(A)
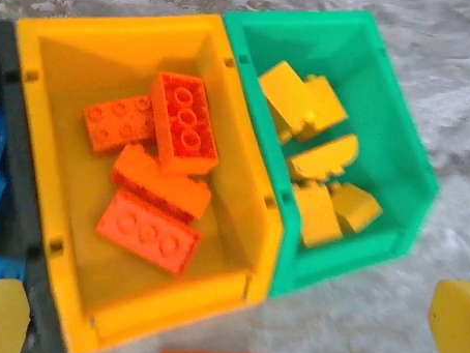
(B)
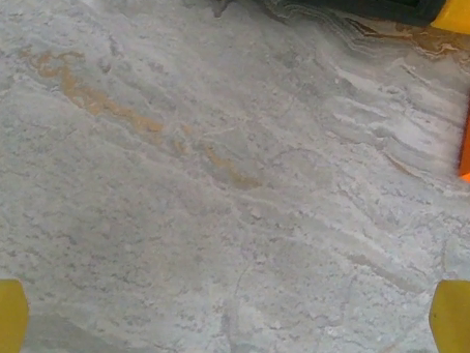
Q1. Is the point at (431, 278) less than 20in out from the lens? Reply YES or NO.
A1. YES

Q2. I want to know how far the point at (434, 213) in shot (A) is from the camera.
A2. about 14.6in

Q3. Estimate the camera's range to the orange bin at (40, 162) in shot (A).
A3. about 7.6in

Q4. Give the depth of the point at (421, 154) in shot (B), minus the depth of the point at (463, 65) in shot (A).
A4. -8.2in

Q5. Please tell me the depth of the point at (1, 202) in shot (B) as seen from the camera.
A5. about 6.5in

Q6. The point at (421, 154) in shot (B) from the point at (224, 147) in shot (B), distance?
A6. about 4.5in

